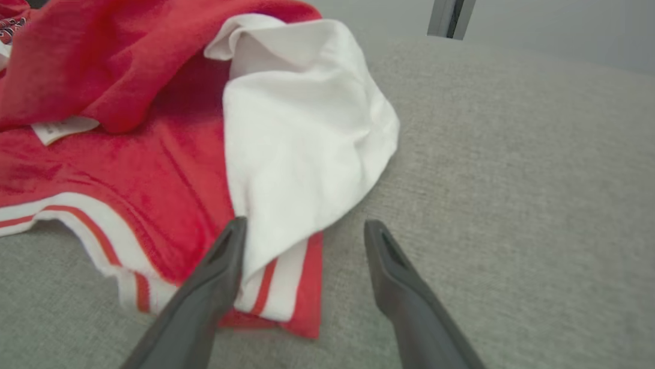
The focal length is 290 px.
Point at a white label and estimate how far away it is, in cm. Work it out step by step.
Location: (50, 130)
Edges: (36, 135), (98, 123)
Size in pixels = √((98 - 36)² + (135 - 123)²) = 63 px
Real size ≈ 3.2 cm
Distance from the camera = focal length × real size / size in pixels = 290 × 3.2 / 63 = 14.7 cm
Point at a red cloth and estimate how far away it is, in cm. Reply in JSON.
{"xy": [108, 64], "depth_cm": 14.0}
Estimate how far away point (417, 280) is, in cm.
7.8
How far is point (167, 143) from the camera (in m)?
0.148
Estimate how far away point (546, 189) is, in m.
0.135
